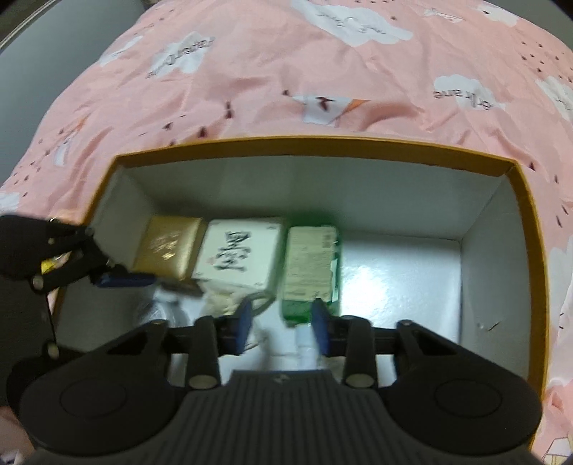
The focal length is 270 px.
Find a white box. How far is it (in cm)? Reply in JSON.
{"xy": [238, 256], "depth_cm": 22.3}
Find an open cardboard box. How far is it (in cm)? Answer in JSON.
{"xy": [501, 229], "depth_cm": 13.4}
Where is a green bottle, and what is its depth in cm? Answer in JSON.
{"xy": [310, 272], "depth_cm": 20.4}
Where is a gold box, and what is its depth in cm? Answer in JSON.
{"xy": [168, 247], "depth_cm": 22.4}
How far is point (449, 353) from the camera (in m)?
0.07
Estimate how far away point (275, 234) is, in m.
0.23
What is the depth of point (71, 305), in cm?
15.3
